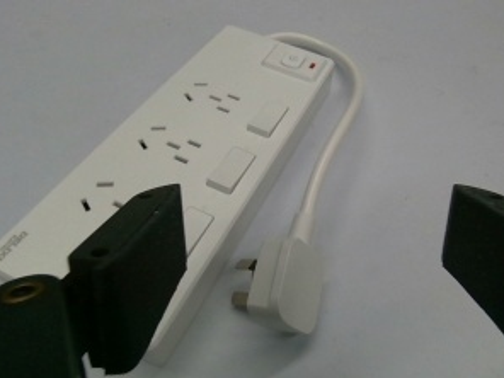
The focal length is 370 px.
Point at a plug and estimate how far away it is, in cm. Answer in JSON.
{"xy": [280, 302], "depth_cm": 14.5}
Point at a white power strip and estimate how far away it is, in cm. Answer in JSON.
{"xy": [210, 138], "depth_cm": 20.2}
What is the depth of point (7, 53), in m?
0.263
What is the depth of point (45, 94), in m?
0.244
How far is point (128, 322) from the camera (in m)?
0.072
